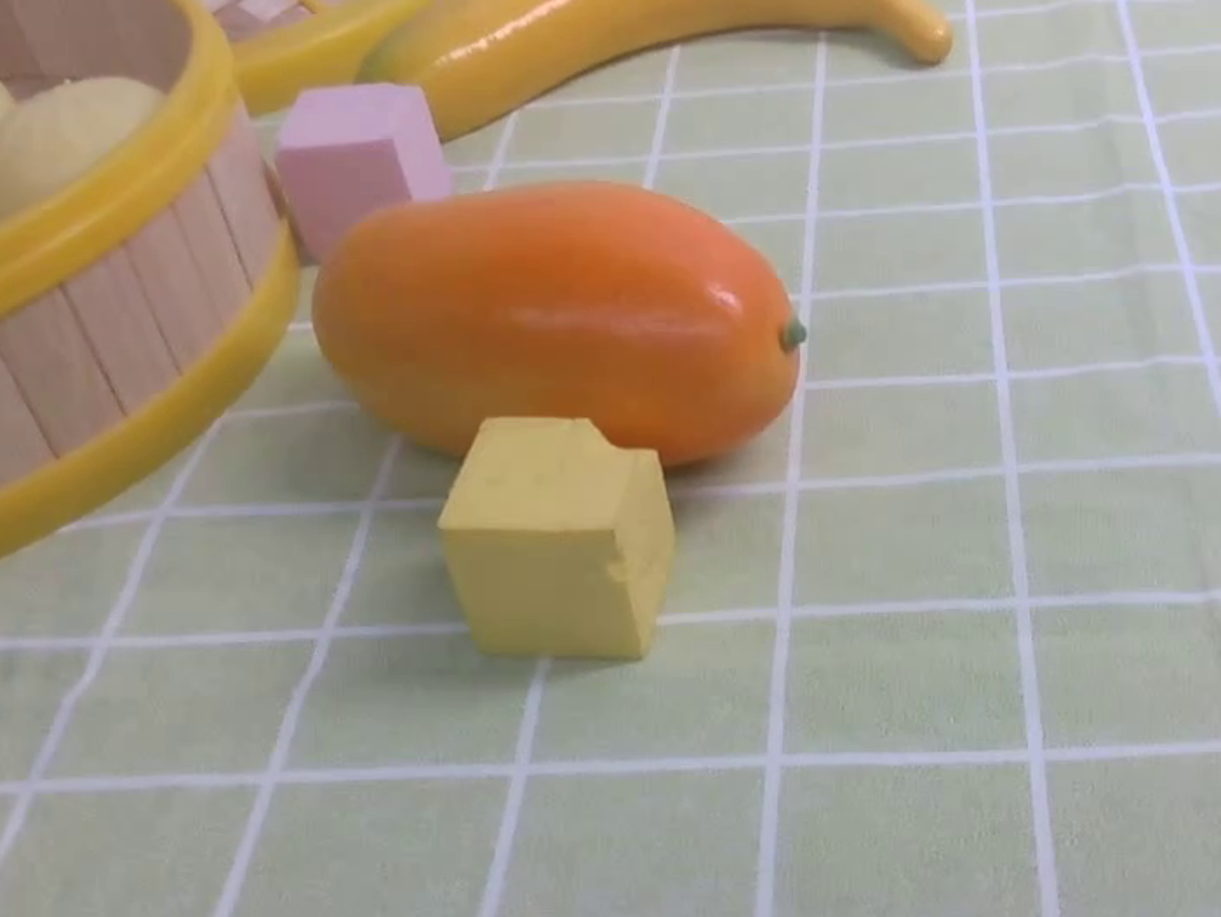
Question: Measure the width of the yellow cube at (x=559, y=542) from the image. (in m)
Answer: approximately 0.049 m

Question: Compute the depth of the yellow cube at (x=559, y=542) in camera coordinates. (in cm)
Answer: approximately 29.6 cm

